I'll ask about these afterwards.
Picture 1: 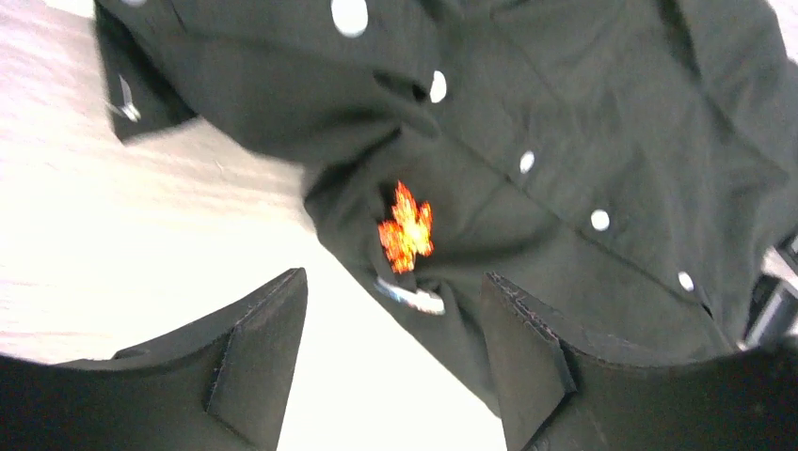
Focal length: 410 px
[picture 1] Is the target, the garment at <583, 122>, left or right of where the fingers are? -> right
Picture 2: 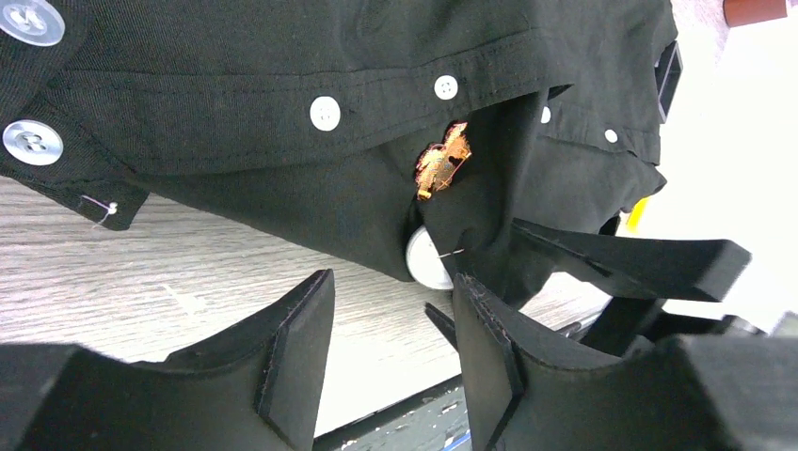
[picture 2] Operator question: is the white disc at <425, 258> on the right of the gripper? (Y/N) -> Y
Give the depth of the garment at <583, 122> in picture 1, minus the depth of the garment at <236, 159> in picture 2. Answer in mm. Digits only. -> 137
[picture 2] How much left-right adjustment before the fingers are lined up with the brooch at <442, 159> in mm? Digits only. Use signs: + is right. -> 26
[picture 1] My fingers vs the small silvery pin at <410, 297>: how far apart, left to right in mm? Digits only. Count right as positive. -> 9
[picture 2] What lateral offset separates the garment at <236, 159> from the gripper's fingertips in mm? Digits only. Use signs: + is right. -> -49
